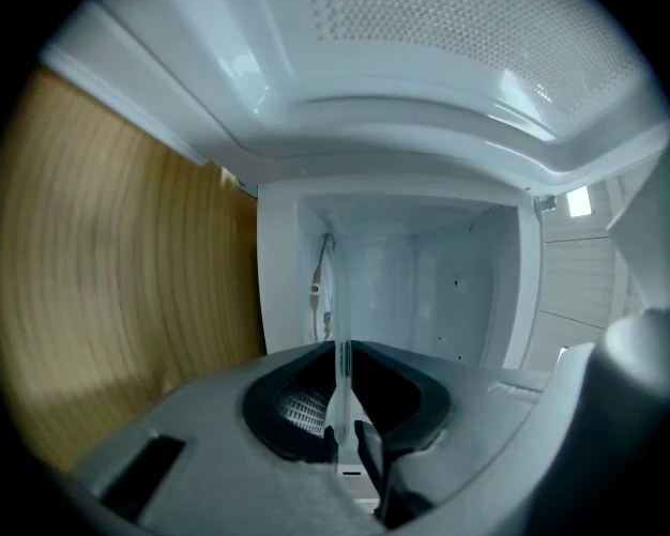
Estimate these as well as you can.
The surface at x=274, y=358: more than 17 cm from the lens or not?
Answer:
no
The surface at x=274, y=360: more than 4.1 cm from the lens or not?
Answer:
yes
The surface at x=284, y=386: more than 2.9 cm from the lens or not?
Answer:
yes
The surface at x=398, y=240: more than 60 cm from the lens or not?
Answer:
no
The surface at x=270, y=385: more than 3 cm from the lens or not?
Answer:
yes
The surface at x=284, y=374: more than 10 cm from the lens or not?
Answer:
no
